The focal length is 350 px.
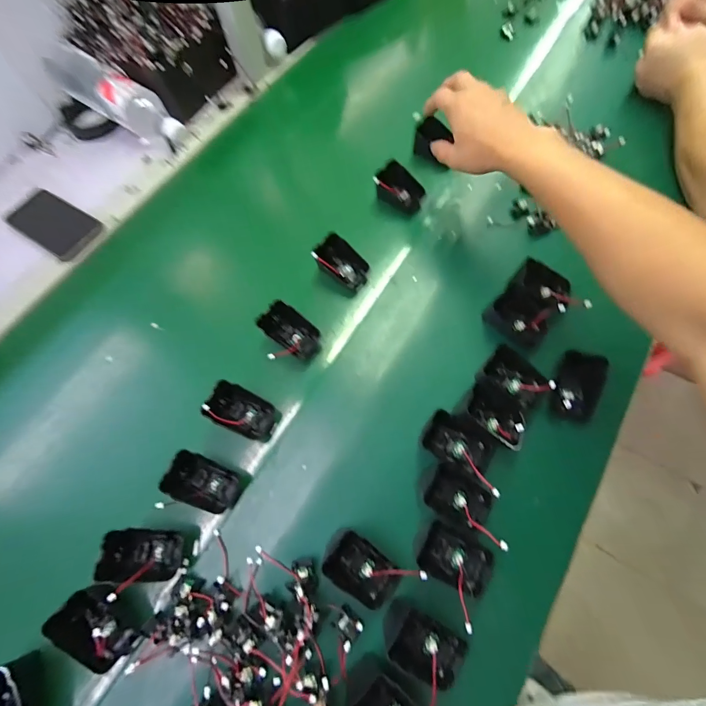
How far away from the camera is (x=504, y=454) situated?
36.1 cm

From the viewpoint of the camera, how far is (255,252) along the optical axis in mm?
774

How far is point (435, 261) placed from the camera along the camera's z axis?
48.4cm

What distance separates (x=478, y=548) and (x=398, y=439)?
0.16 meters

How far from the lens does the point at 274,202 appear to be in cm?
77.2

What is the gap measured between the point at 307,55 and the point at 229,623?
0.91 metres

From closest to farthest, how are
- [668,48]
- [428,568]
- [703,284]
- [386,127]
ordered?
[703,284]
[428,568]
[668,48]
[386,127]

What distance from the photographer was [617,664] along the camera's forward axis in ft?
2.65

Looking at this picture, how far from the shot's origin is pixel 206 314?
2.361ft

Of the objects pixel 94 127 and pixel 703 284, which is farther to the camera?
pixel 94 127

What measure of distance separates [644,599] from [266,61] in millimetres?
1472

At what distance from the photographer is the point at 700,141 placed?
1.402 ft

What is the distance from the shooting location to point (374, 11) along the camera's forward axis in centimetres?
71.6

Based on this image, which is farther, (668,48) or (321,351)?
(668,48)

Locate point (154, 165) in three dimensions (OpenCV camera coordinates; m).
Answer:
(-0.329, -0.311, 0.576)

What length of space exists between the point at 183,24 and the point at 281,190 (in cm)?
29.8

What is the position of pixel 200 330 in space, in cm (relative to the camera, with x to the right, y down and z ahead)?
(-31.6, -4.6, 71.8)

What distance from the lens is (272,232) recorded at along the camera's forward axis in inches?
31.12

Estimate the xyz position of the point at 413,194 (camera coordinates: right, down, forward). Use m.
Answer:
(0.086, -0.222, 0.487)

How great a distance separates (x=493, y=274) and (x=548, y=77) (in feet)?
1.49

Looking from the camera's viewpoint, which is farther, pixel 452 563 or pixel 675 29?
pixel 675 29

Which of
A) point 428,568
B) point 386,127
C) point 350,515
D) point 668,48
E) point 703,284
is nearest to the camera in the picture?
point 703,284

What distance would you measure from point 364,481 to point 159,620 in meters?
0.24
